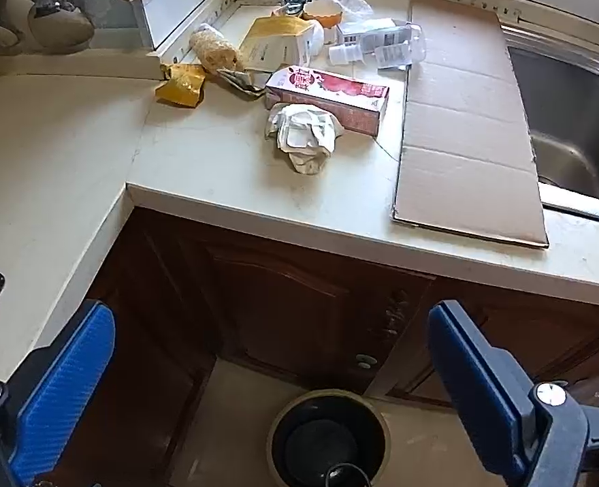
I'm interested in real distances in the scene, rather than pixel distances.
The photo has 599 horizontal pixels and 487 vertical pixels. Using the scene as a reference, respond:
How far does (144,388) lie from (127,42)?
547 mm

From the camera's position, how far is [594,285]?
1.188 feet

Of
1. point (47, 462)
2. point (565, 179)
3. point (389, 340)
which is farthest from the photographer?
point (565, 179)

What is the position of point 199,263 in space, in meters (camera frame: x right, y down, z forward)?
(-0.137, 0.030, 0.571)

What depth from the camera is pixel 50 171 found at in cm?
44.7

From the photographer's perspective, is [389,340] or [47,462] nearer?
[47,462]

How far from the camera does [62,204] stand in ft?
1.37

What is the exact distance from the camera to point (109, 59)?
522 millimetres

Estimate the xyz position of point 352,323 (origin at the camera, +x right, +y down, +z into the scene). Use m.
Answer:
(0.074, 0.112, 0.582)

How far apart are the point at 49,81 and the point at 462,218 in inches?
24.74

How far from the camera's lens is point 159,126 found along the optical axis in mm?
480

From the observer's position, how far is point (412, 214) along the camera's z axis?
0.40 metres

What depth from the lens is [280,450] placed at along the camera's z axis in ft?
2.80

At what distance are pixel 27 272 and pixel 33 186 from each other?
0.12 meters

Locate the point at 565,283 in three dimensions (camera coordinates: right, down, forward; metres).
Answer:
(0.274, 0.049, 0.371)

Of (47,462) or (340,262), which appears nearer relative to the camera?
(47,462)

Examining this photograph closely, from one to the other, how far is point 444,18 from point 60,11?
2.000 ft

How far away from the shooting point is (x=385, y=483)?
89.4 centimetres

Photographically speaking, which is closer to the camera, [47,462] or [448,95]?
[47,462]

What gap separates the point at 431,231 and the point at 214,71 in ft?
1.10

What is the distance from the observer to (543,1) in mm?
611

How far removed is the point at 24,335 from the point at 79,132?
279 millimetres

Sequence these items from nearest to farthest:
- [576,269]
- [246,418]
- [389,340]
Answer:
[576,269] < [389,340] < [246,418]
